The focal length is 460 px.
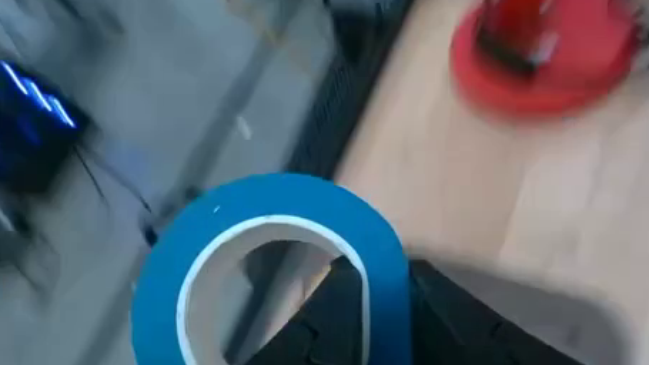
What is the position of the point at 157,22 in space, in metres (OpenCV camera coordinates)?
(-0.925, -0.889, 2.605)

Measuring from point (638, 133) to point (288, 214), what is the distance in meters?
0.319

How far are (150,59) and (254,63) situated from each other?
75.0 centimetres

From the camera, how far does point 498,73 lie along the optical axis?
1.207ft

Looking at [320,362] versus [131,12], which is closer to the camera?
[320,362]

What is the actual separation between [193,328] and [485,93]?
0.329 m

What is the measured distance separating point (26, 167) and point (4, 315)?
2.181 ft

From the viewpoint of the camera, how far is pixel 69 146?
2.223 m

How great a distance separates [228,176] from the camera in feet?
5.734

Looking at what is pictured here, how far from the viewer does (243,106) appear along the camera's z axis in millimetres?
1906

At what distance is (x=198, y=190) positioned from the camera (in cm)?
178.9

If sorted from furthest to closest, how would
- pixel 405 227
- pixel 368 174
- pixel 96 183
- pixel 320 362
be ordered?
pixel 96 183, pixel 368 174, pixel 405 227, pixel 320 362

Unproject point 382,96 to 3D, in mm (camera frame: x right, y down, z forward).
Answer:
(56, -83, 445)

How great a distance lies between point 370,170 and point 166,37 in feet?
7.740

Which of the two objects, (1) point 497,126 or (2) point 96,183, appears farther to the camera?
(2) point 96,183

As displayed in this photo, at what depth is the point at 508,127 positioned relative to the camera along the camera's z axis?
14.65 inches

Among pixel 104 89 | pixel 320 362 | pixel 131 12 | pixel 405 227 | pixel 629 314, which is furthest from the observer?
pixel 131 12

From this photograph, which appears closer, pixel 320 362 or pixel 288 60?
pixel 320 362

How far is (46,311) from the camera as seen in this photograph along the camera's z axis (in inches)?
72.38

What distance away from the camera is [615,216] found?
304 mm

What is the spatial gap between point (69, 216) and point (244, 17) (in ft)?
3.976

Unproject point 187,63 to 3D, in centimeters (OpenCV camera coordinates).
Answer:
(-65.8, -57.2, 225.5)

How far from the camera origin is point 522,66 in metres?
0.351
